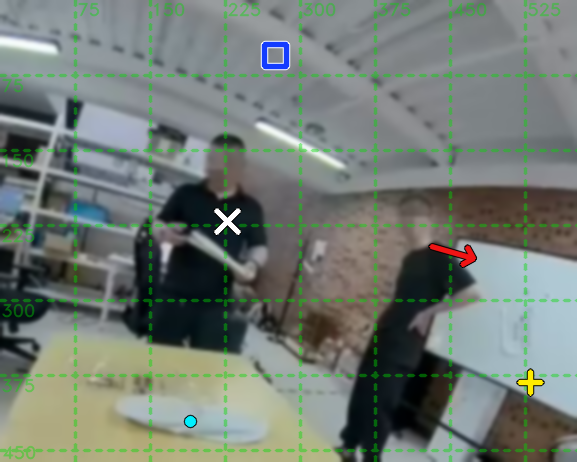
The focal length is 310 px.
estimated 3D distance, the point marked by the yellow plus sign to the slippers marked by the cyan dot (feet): 6
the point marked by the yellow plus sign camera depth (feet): 5
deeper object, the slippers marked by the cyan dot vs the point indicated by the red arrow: point indicated by the red arrow
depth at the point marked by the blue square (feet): 10
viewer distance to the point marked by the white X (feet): 5
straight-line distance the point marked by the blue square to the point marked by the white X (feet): 7
